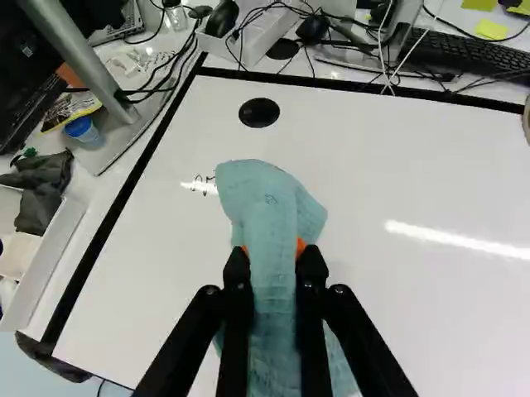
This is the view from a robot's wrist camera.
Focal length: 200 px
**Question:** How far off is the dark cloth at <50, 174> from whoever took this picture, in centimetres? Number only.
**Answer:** 43.3

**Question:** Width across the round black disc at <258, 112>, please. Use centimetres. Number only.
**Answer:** 8.9

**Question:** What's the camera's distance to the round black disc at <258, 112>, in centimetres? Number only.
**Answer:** 43.1

